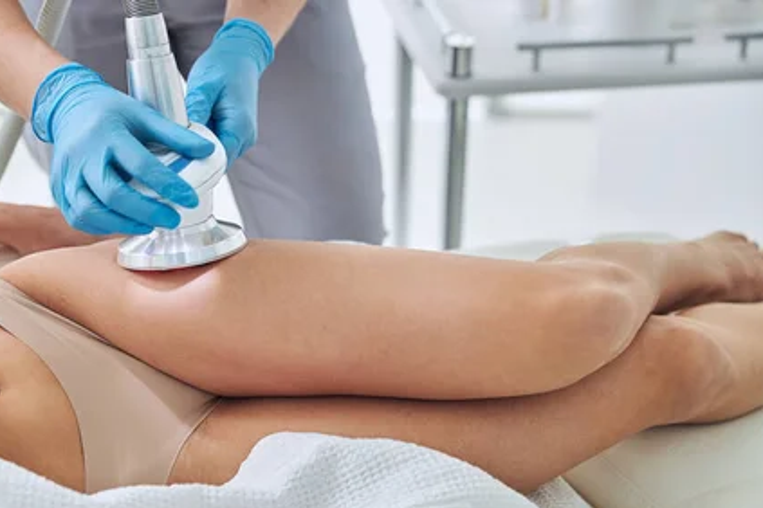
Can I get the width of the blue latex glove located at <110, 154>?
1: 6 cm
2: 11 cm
2
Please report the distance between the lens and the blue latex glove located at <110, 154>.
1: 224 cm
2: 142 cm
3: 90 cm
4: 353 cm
2
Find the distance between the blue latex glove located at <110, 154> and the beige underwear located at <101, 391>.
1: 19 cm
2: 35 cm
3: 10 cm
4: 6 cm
1
